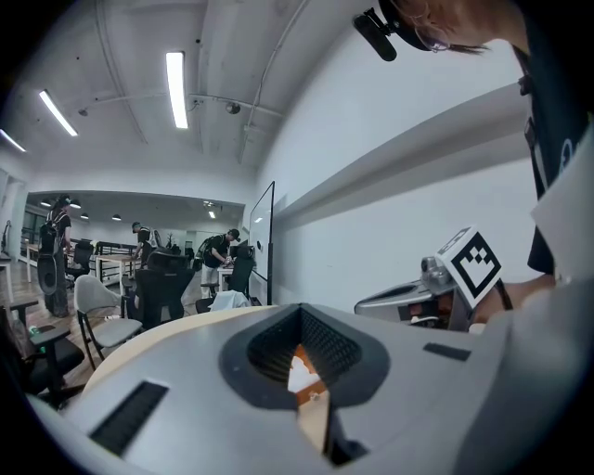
> How far away from the viewer does the office seen at column 218, row 255 sit? Tell me briefly.
I'd estimate 2.17 metres.
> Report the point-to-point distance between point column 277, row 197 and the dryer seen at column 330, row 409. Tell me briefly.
This photo doesn't show any dryer.
